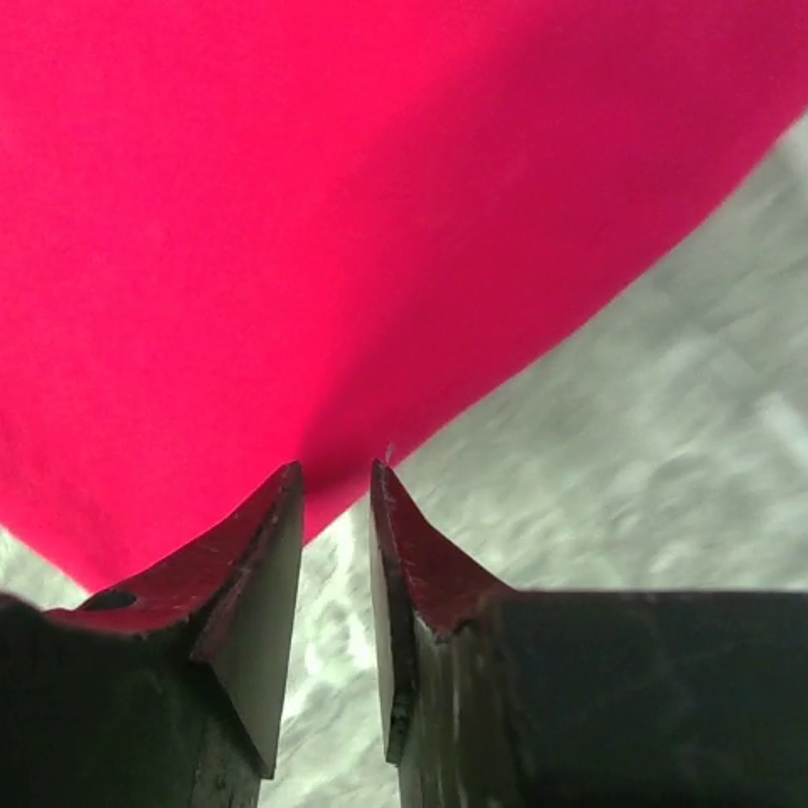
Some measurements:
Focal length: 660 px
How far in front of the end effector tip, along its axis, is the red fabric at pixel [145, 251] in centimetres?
4.8 cm

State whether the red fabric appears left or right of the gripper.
left

